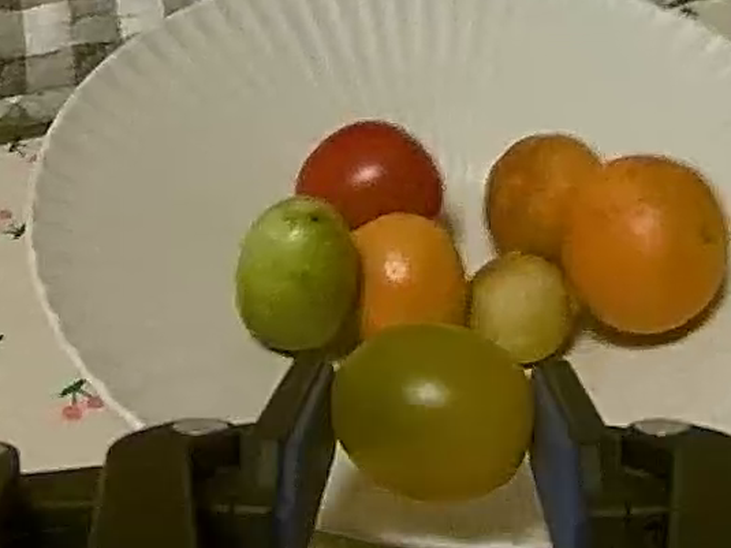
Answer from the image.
1. Does the white ribbed plate at pixel (191, 127) come before or after the image centre in a right-to-left scan?
(A) after
(B) before
(A)
2. Turned upside down by a half turn, would the image show the small orange at pixel (648, 226) in its left half?
(A) no
(B) yes
(B)
